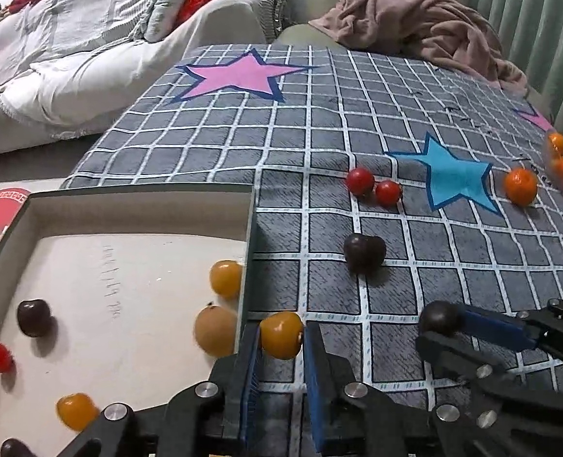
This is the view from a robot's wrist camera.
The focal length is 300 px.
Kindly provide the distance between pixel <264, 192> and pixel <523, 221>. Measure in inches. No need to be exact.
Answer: 10 inches
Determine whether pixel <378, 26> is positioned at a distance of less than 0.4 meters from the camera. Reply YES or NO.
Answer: NO
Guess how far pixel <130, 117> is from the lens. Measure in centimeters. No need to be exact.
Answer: 32 centimeters
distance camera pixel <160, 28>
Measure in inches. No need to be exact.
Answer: 33 inches
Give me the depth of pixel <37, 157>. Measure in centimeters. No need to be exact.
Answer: 114 centimeters
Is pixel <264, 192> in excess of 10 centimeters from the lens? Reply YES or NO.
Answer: YES
